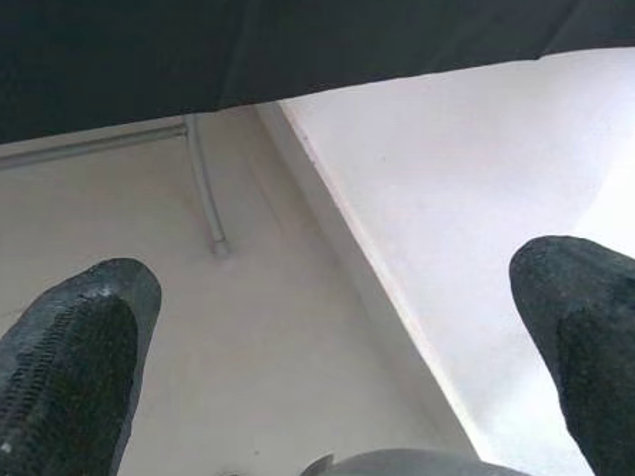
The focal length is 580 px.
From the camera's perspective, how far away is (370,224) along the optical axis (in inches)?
34.71

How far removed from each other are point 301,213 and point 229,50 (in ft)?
2.617

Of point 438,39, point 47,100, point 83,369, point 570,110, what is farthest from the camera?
point 570,110

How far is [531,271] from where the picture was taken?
9.4cm

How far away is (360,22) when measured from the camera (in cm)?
28.1

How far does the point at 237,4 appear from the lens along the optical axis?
234 mm

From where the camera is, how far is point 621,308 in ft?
0.243

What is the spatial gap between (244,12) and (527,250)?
0.183 m

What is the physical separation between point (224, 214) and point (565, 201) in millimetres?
574

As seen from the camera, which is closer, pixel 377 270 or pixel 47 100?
pixel 47 100

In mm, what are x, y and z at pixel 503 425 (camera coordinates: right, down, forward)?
(250, 252, 805)

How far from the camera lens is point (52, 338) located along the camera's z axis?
7.1 cm

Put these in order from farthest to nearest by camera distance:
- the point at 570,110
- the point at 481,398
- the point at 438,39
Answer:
the point at 481,398
the point at 570,110
the point at 438,39

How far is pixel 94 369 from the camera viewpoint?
0.242 ft

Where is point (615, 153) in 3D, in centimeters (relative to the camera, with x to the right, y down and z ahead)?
(29.1, -8.3, 57.2)

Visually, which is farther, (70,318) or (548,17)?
(548,17)

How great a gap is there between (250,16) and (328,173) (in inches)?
26.39

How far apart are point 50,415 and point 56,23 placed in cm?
17.9

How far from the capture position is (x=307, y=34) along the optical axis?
10.61 inches

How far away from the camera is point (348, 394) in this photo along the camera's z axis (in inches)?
37.19

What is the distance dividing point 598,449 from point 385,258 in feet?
2.630

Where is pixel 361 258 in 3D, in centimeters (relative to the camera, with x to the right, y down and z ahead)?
(6.9, 3.1, 91.7)

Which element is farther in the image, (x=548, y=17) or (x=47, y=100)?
(x=548, y=17)
